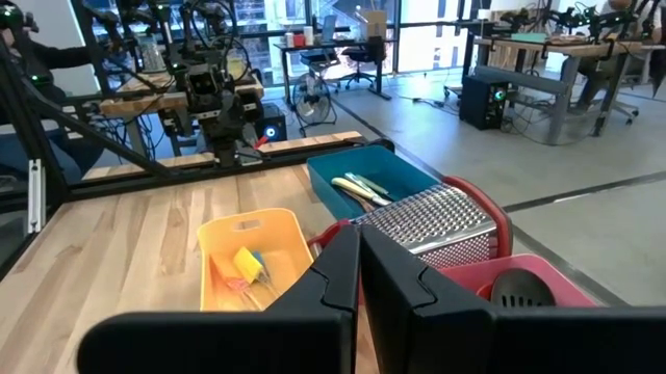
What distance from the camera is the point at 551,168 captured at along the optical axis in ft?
8.658

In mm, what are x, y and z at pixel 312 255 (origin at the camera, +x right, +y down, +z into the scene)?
(-27, 99, 479)

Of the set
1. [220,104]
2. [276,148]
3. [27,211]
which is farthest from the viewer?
[276,148]

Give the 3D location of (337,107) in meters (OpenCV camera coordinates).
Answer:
(0.077, -1.010, 4.434)

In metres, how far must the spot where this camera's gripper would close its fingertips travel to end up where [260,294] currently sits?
0.402

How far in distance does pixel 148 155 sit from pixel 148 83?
373 millimetres

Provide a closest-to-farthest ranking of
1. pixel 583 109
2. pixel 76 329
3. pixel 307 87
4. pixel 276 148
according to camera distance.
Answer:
pixel 76 329
pixel 276 148
pixel 583 109
pixel 307 87

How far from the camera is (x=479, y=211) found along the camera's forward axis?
17.25 inches

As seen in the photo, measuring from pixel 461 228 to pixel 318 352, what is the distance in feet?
1.393

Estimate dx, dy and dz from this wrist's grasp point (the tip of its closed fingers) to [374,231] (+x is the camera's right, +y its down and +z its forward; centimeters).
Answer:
(0.2, -0.5, -1.0)

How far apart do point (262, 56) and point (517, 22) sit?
290.9 cm

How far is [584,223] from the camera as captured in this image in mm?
1997

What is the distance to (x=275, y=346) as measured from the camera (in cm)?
3.6

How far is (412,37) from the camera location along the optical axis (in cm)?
486.6

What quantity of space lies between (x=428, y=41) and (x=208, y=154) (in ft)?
15.601

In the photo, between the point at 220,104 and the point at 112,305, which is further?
the point at 220,104

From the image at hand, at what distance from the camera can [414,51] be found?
495.2 centimetres

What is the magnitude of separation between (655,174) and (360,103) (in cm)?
303.8

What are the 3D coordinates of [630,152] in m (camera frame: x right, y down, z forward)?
(2.510, -0.273, 2.817)

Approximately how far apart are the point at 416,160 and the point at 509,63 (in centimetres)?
168.0

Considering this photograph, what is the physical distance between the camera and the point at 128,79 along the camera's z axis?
1.898m

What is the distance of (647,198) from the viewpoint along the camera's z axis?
218.4 cm

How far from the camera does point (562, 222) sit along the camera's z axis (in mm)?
2007

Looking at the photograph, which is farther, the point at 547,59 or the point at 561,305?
the point at 547,59

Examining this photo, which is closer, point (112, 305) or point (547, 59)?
point (112, 305)

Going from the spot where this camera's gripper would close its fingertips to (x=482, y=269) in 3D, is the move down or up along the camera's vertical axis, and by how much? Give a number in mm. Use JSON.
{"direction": "down", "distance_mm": 87}

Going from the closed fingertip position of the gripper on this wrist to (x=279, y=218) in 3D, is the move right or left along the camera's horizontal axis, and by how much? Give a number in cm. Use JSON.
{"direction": "left", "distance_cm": 9.2}
